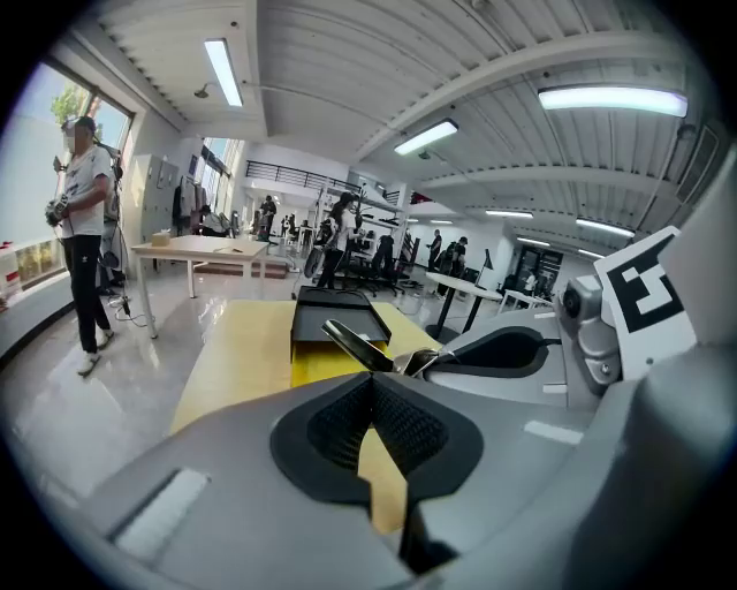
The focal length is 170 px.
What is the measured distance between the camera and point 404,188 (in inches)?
255.75

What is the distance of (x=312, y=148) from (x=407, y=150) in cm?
321.9

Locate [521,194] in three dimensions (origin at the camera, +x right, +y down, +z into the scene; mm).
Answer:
(5289, -3466, 4600)

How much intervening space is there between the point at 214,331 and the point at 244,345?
160 mm

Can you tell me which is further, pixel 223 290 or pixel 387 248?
pixel 387 248

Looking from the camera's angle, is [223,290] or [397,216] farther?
[397,216]

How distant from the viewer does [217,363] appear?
406mm

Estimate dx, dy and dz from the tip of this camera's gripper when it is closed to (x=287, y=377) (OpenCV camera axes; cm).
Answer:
(-26.0, 20.2, 34.7)

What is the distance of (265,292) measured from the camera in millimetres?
3866

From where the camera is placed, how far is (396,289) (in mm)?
6499

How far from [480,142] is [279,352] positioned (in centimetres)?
549.9

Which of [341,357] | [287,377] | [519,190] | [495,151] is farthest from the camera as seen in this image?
[519,190]

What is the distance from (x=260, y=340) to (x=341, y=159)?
22.282 feet

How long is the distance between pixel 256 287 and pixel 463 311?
253.20 inches

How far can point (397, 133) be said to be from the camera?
3536 millimetres

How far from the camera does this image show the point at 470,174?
4649mm

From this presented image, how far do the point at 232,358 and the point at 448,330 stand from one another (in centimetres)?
411.1

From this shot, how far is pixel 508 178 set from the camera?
3712 millimetres

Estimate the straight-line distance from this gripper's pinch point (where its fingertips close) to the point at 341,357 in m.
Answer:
0.531

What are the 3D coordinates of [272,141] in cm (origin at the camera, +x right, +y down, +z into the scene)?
(-312.7, -470.4, 399.0)

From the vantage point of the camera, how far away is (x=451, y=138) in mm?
3333

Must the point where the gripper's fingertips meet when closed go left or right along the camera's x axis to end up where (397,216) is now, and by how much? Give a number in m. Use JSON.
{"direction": "right", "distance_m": 1.017}

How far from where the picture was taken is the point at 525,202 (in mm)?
4972

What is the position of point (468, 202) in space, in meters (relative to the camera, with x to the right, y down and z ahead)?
(4.451, -4.157, 7.018)

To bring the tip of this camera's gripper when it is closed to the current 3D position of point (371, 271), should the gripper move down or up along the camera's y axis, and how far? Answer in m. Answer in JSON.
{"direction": "up", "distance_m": 0.665}

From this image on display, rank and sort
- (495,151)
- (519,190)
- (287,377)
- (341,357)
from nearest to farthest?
(287,377) < (341,357) < (495,151) < (519,190)
